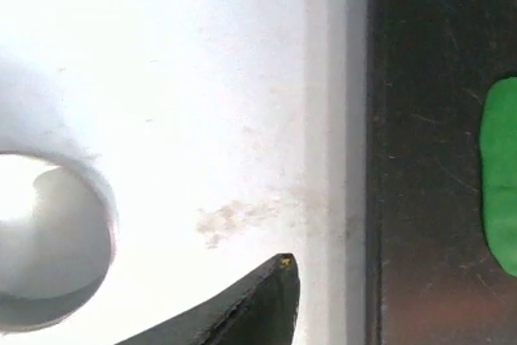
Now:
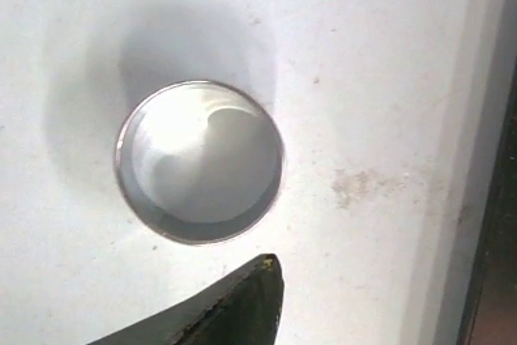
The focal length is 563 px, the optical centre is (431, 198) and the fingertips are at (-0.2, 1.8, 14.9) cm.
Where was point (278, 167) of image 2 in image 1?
[115, 226]
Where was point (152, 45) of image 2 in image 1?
out of view
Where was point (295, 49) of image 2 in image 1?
[114, 89]
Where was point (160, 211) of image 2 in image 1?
out of view
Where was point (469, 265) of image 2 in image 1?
[363, 278]
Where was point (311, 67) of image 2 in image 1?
[137, 105]
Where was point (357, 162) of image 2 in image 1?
[216, 197]
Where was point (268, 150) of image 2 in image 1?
[100, 211]
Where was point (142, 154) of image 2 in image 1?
out of view
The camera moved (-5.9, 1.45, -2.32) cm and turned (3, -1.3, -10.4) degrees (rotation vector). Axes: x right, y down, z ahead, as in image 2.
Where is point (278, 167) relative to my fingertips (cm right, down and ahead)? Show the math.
Same point in image 1: (115, 226)
Lens distortion: small
Corrected for the turn = (115, 226) rotated by (-3, 1.3, 10.4) degrees = (129, 199)
Shift in x = 129 − 278 = -149 px
Pixels from centre = 129 − 431 = -302 px
Depth = (focal length × move right − pixels from centre × move ahead) ÷ shift = (563 × (-5.9) − (-302) × (-2.32)) ÷ (-149) = (-3321.7 − 700.64) ÷ (-149) = -4022.34 ÷ (-149) = 27.0 cm
Right of the camera = (x − centre x) × depth ÷ focal length = (278 − 431) × 27.0 ÷ 563 = -7.3 cm
Down from the camera = (y − centre y) × depth ÷ focal length = (167 − 198) × 27.0 ÷ 563 = -1.5 cm
From the fingertips = (right, down, depth) − fingertips = (-7.3, -1.5, 27.0) − (-0.2, 1.8, 14.9) = (-7.1, -3.3, 12.1) cm
Between the fingers? no
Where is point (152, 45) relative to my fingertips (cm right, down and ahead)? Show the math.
Same point in image 1: out of view, so can't triangulate
Depth ≈ 25.7 cm
Right of the camera ≈ -12.9 cm
Down from the camera ≈ -7.1 cm
From the fingertips = (right, down, depth) − fingertips = (-12.9, -7.1, 25.7) − (-0.2, 1.8, 14.9) = (-12.7, -8.9, 10.8) cm
Between the fingers? no
